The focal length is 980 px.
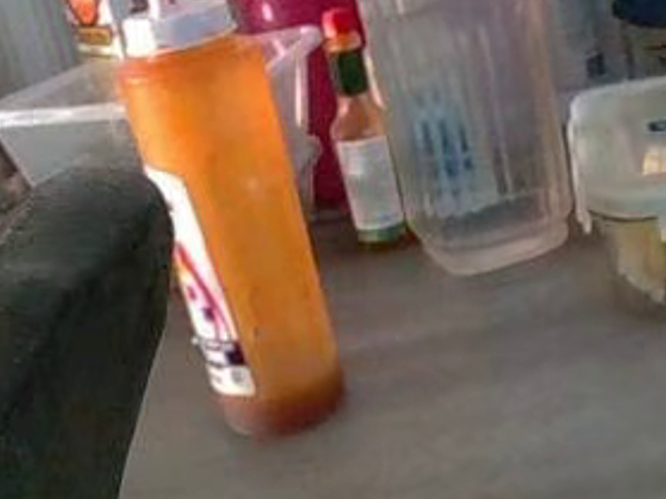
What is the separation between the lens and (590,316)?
1.304 ft

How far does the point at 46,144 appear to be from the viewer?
493 millimetres

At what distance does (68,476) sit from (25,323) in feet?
0.041

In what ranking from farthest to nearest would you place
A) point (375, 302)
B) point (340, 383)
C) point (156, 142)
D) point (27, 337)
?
point (375, 302) → point (340, 383) → point (156, 142) → point (27, 337)

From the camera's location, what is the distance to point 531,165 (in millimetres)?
447

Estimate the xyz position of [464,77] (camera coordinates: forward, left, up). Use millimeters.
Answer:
(427, -59, 78)

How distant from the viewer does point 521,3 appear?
0.420 metres

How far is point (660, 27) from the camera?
54.1cm

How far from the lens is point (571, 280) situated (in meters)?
0.427

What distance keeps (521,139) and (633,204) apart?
9.8cm

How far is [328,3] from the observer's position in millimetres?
522

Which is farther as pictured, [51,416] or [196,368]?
[196,368]

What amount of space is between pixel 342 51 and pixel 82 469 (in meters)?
0.406

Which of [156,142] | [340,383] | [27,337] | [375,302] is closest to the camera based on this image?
[27,337]

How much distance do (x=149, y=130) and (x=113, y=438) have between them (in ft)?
0.841

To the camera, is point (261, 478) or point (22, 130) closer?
point (261, 478)

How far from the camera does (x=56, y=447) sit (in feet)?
0.236

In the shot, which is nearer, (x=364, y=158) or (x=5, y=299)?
(x=5, y=299)

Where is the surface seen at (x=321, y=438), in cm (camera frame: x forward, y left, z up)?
(36.9, 0.4, -7.0)

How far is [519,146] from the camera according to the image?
1.451ft

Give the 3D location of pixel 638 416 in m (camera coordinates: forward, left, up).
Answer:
(0.331, -0.106, -0.058)

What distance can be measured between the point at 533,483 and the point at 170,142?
0.164m

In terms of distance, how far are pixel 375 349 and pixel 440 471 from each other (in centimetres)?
9.0
